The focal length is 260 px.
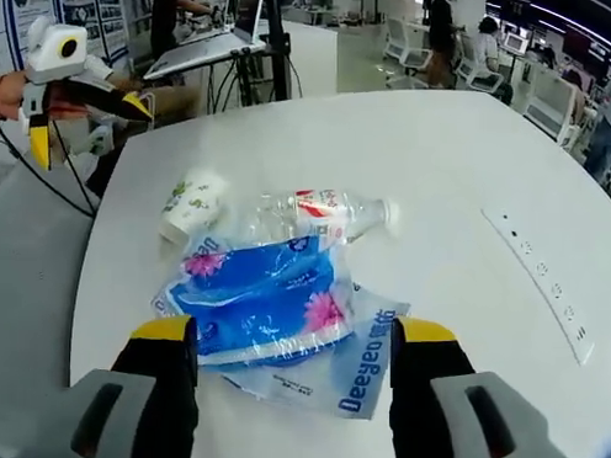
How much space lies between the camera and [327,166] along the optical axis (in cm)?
38.9

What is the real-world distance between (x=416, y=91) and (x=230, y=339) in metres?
0.77

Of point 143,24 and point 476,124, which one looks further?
point 143,24

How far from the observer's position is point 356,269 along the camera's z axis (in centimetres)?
27.3

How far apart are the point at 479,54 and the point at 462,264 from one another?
2.71m

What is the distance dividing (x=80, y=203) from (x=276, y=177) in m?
0.34

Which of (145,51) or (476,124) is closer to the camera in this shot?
(476,124)

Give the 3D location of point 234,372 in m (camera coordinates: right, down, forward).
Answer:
(-0.051, 0.110, 0.170)

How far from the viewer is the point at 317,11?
390.0cm

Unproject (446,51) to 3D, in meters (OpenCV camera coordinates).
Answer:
(1.819, -2.132, 2.319)

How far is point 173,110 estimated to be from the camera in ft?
4.26

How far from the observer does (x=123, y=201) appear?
34.5 cm

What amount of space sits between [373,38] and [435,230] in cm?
528.9

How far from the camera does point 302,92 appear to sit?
1872mm

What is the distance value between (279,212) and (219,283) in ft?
0.30

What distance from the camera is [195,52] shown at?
46.6cm

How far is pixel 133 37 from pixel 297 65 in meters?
3.41

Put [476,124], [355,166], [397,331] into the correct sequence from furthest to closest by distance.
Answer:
[476,124] > [355,166] > [397,331]

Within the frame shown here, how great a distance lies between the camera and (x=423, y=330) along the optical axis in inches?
3.66

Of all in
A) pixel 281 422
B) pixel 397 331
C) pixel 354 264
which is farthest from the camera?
pixel 354 264

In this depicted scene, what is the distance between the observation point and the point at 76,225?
0.966 ft

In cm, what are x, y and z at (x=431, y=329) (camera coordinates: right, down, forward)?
(5.2, 4.2, 9.2)

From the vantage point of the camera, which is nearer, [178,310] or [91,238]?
[178,310]
